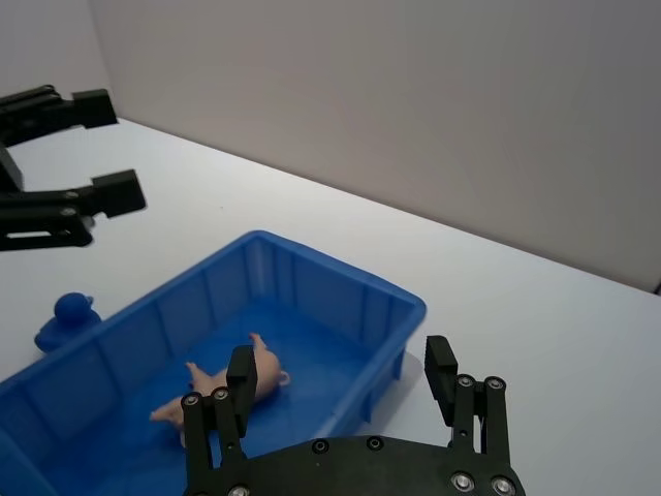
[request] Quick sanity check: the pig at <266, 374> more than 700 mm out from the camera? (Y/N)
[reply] N
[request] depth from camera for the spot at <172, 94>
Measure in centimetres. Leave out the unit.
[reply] 73.4
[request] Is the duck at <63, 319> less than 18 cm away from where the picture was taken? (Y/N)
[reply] N
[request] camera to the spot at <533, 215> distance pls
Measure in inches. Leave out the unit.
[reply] 18.3
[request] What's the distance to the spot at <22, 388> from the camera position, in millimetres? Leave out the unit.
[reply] 243
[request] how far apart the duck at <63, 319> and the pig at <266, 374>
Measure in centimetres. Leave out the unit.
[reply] 18.1
